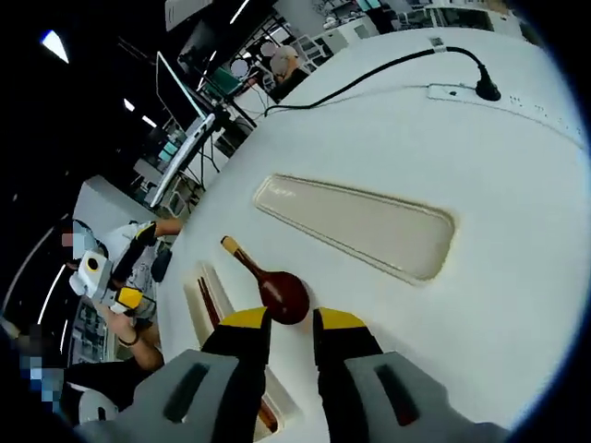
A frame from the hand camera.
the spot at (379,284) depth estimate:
119 millimetres
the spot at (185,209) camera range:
2357 millimetres
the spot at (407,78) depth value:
208 millimetres
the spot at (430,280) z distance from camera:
96 millimetres
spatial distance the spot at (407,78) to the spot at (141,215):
5134 millimetres
